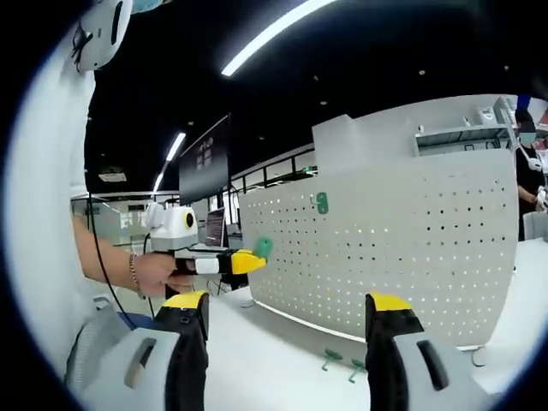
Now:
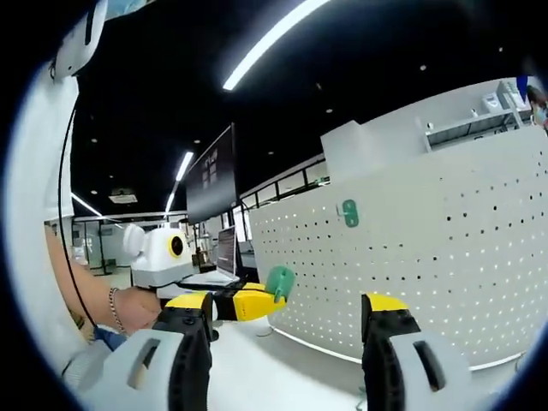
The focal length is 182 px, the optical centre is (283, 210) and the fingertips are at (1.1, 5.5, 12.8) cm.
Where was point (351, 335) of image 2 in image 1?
[320, 305]
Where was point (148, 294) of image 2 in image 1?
[166, 256]
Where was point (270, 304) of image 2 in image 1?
[255, 262]
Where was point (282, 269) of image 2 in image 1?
[265, 239]
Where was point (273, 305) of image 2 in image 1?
[257, 262]
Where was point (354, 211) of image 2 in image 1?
[325, 201]
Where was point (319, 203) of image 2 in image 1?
[299, 192]
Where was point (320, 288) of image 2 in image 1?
[296, 264]
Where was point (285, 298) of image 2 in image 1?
[266, 259]
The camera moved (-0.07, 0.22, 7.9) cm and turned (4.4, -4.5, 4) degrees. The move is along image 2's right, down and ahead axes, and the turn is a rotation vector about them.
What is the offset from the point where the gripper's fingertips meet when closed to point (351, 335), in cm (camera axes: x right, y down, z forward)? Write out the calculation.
In image 1: (320, 305)
Lens distortion: too large to triangulate
Estimated depth ≈ 27.6 cm
Right of the camera ≈ 13.2 cm
Down from the camera ≈ 24.4 cm
From the fingertips = (right, down, depth) - fingertips = (13.2, 24.4, 27.6) - (1.1, 5.5, 12.8) = (12.1, 18.9, 14.8) cm
Would the fingertips close on that exact spot? no
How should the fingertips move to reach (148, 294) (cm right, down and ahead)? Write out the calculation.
In image 1: (166, 256)
Lens distortion: too large to triangulate
Estimated depth ≈ 14.2 cm
Right of the camera ≈ -14.9 cm
Down from the camera ≈ 9.3 cm
From the fingertips = (right, down, depth) - fingertips = (-14.9, 9.3, 14.2) - (1.1, 5.5, 12.8) = (-16.0, 3.8, 1.4) cm
Would the fingertips close on that exact spot? no
